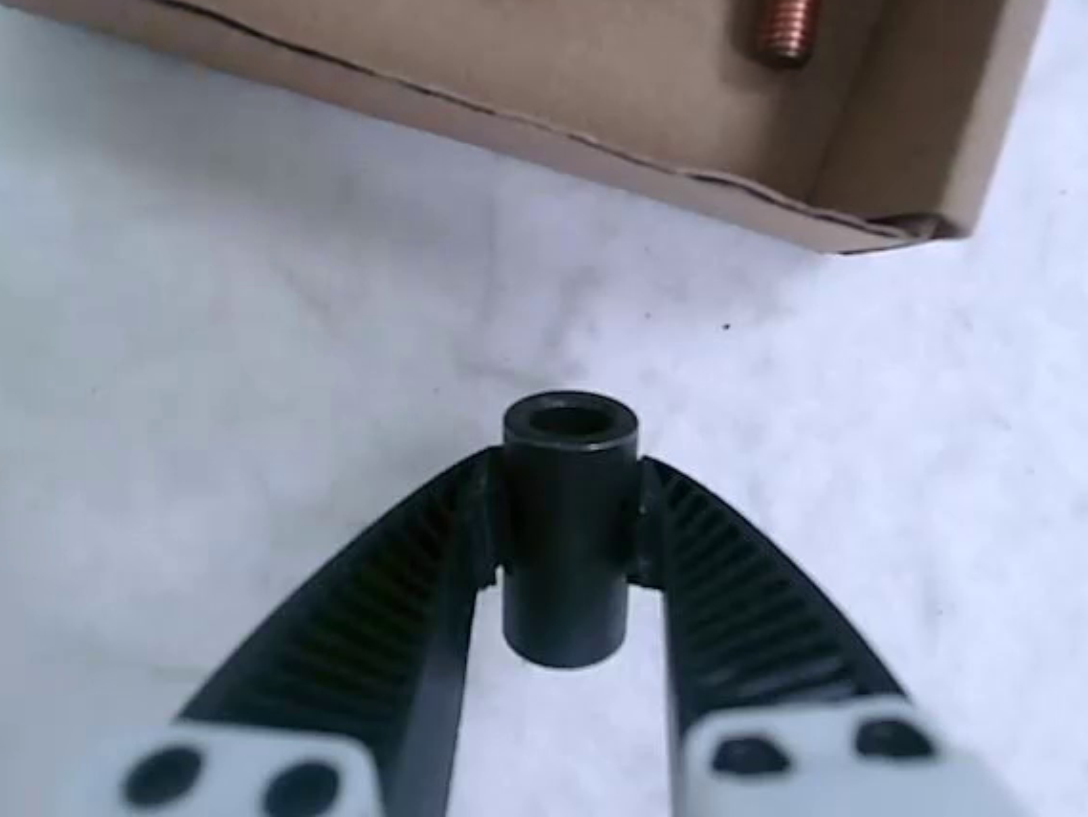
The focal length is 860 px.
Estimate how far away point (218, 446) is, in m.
0.149
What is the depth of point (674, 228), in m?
0.157
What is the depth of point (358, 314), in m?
0.150
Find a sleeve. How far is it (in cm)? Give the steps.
Pixel: (570, 550)
Edge pixels: (572, 391), (572, 668)
Apparent size = 668 − 391 = 277 px
Actual size ≈ 4.2 cm
Depth = focal length × actual size / apparent size = 860 × 4.2 / 277 = 13.0 cm
